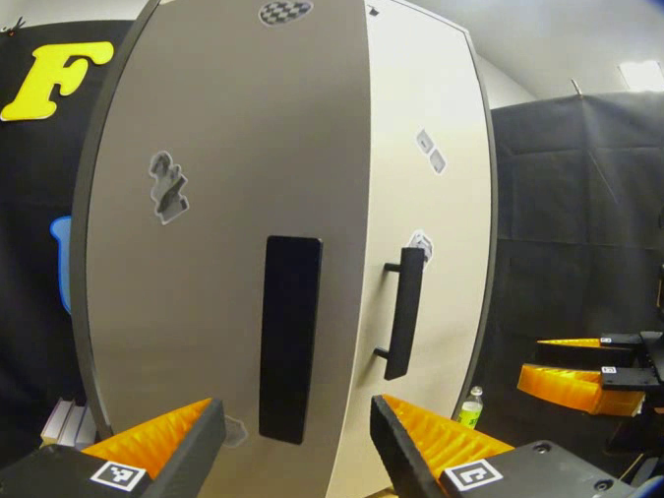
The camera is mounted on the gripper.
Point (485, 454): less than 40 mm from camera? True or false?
false

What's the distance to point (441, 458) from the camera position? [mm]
approx. 75 mm

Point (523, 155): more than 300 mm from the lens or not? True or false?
true

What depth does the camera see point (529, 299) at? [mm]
approx. 618 mm

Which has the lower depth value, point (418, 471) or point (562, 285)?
point (418, 471)

